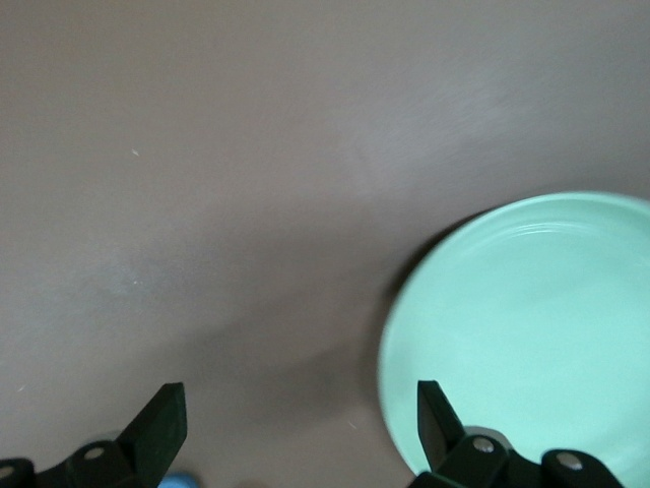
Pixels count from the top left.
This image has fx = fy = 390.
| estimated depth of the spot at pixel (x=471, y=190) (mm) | 236 |
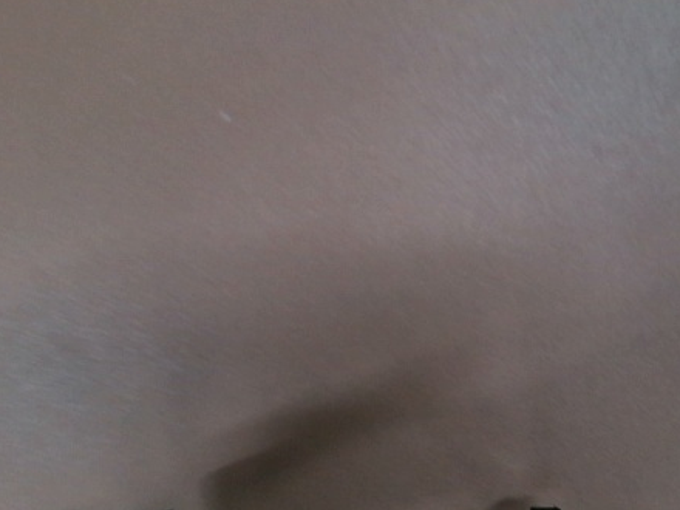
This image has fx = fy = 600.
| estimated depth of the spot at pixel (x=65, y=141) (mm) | 159 |
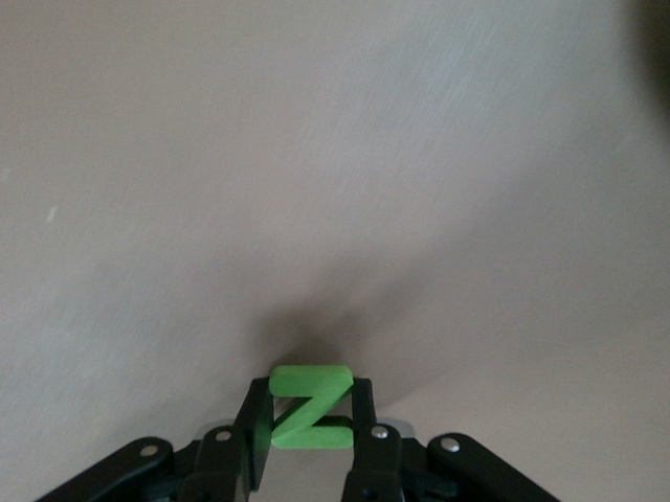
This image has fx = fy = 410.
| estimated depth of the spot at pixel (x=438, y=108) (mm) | 158 |
